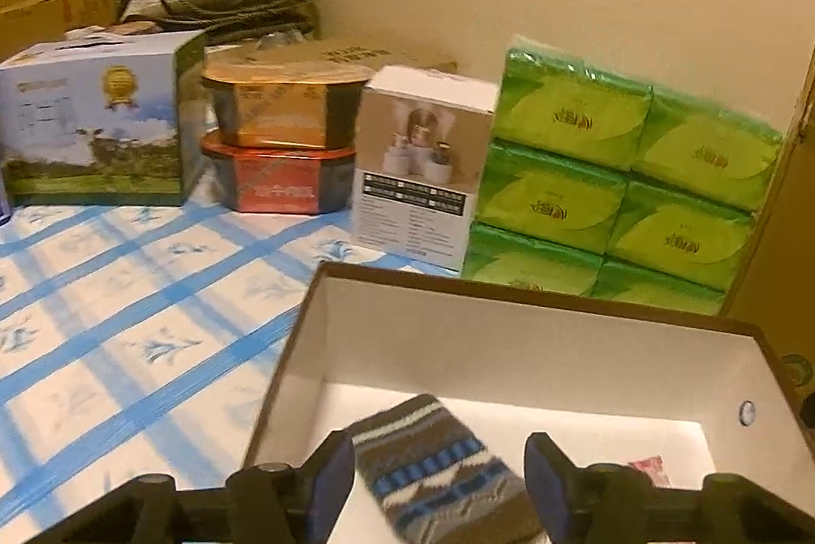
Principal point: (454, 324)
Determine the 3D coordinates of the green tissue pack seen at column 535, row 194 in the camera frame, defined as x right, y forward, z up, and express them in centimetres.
(8.5, 49.0, 10.5)
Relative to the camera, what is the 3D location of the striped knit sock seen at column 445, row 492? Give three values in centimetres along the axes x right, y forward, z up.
(0.2, 34.3, -11.9)
